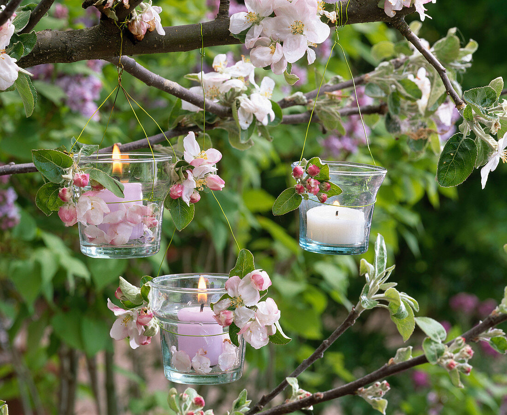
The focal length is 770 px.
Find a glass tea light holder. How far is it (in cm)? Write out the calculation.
Location: (194, 329)
Opposite edges: (174, 274), (214, 383)
Size in the image = sqrt((214 - 174)^2 + (383 - 274)^2) = 116 px
True size: about 8.3 cm
Distance = focal length * true size / size in the image = 770 * 8.3 / 116 = 55.1 cm
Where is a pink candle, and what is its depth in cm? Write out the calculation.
Location: (199, 330)
Opposite edges: (184, 308), (217, 363)
Size in the image = sqrt((217 - 184)^2 + (363 - 308)^2) = 64 px
True size: about 4.6 cm
Distance = focal length * true size / size in the image = 770 * 4.6 / 64 = 55.3 cm
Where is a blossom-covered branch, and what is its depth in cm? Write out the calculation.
Location: (429, 59)
Opposite edges: (397, 19), (464, 107)
Size in the image = sqrt((464 - 397)^2 + (107 - 19)^2) = 111 px
True size: about 7.7 cm
Distance = focal length * true size / size in the image = 770 * 7.7 / 111 = 53.4 cm
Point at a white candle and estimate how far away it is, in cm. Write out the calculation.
Location: (335, 225)
Opposite edges: (306, 222), (364, 228)
Size in the image = sqrt((364 - 306)^2 + (228 - 222)^2) = 58 px
True size: about 4.3 cm
Distance = focal length * true size / size in the image = 770 * 4.3 / 58 = 57.1 cm
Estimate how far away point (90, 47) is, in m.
0.53
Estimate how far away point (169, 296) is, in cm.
53.8
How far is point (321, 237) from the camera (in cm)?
57.1
